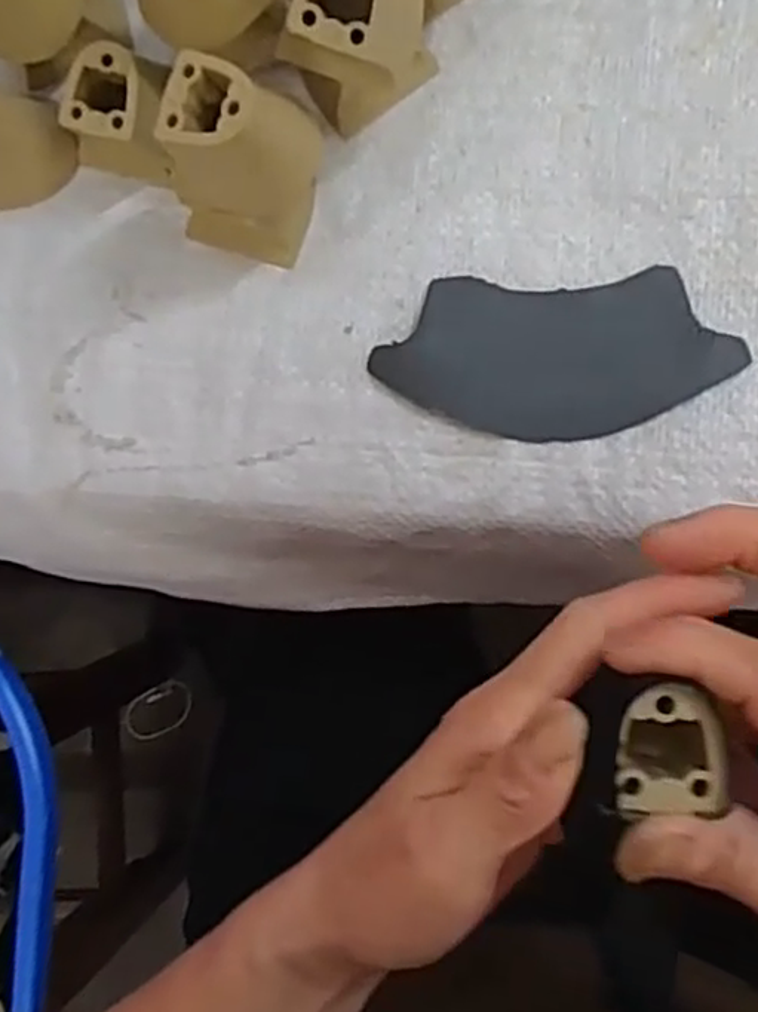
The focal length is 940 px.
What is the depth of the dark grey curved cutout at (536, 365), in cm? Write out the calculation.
Edge pixels: (367, 369), (748, 348)
Physical size ≈ 13.5 cm
Apparent size = √((748 - 367)² + (369 - 348)²) = 382 px
Depth = focal length · physical size / apparent size = 940 · 13.5 / 382 = 33.2 cm
